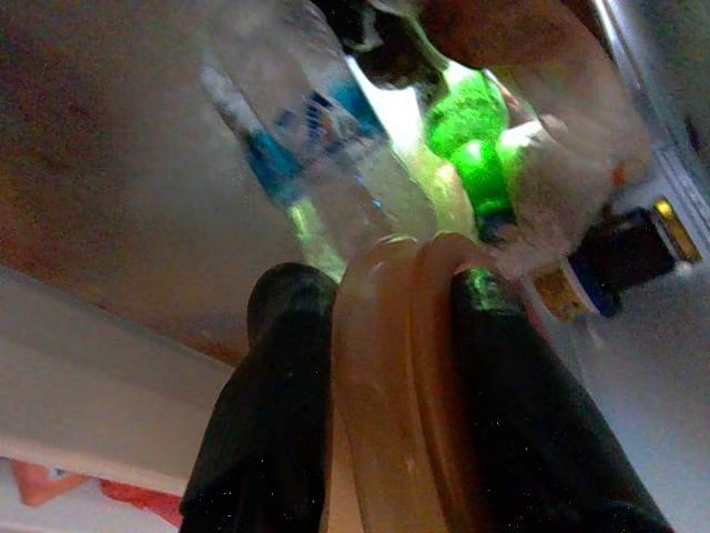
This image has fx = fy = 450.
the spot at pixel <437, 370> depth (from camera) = 69 millimetres.
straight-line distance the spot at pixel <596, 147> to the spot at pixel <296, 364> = 327 millimetres.
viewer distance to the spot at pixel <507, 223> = 332 millimetres.
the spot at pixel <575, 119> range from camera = 306 millimetres.
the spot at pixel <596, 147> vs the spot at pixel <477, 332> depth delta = 253 millimetres.
